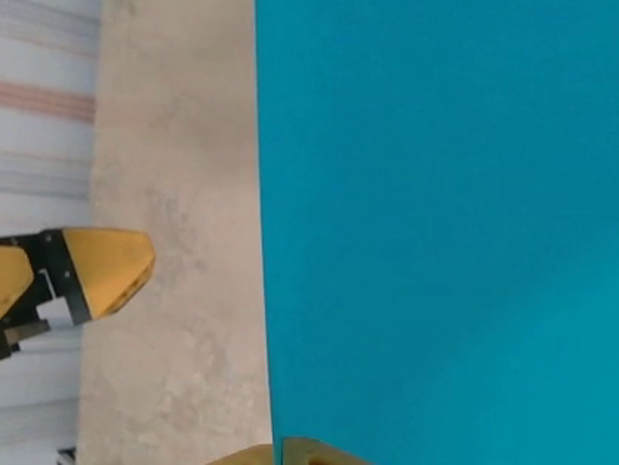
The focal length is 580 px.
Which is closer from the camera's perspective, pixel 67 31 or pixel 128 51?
pixel 128 51

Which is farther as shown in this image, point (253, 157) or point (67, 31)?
point (67, 31)

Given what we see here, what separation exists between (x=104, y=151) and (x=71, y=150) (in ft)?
0.273

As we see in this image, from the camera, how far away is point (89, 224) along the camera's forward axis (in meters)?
0.726

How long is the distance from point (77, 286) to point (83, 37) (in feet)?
1.720

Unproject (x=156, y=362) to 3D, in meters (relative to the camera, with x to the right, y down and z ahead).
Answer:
(-0.156, 0.132, 0.583)

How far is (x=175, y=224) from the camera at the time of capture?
566 mm

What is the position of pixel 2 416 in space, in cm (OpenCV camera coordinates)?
(-39.7, 23.8, 72.2)

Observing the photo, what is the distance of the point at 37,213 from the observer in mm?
733

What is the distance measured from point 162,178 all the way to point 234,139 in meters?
0.131

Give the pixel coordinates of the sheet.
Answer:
[507, 202]

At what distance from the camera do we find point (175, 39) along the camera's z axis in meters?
0.581

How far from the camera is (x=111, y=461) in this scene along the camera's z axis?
0.653m

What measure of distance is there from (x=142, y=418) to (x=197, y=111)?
322 millimetres

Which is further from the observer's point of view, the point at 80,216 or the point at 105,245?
the point at 80,216

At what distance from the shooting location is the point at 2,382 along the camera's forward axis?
71.8cm

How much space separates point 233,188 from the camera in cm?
49.4

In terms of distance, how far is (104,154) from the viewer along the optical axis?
2.294ft
